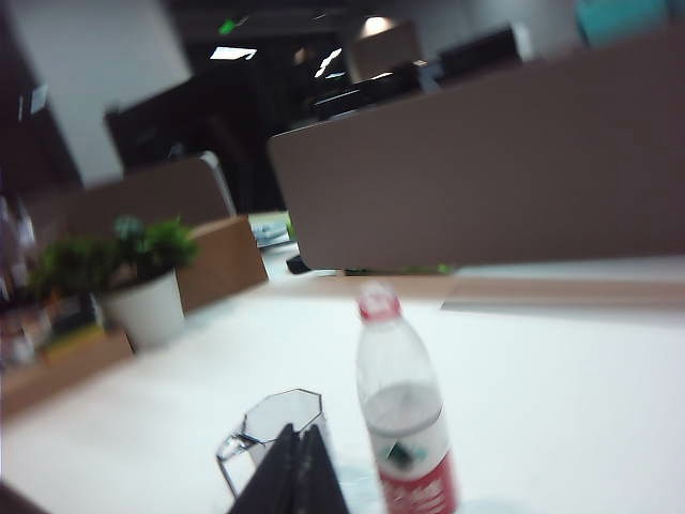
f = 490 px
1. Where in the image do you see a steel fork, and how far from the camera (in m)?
No steel fork in view, so I can't say.
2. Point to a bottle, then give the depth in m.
column 406, row 419, 0.36 meters
